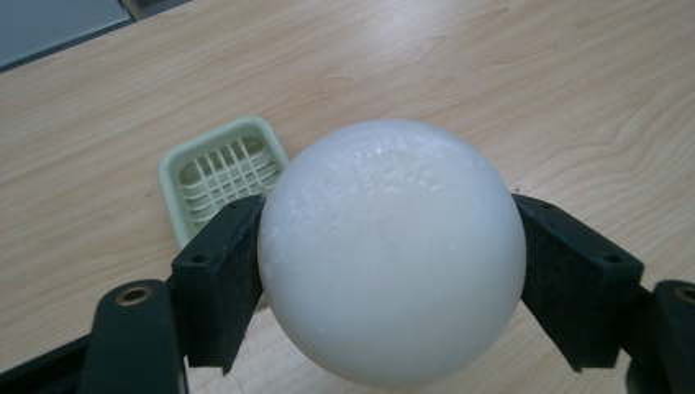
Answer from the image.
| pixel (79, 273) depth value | 247 mm |
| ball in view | Yes |
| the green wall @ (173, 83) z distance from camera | Not in frame |
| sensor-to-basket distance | 255 mm |
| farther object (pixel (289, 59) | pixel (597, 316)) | Pixel (289, 59) |
